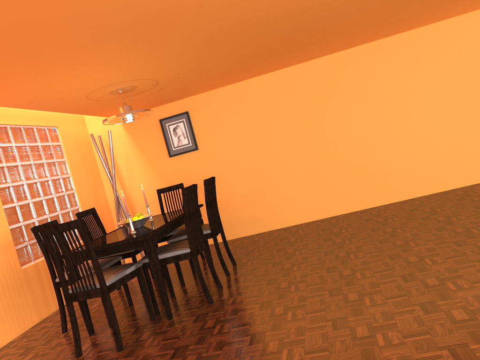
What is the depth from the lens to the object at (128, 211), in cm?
297.7
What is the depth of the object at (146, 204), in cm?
352.4
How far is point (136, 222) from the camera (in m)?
3.22
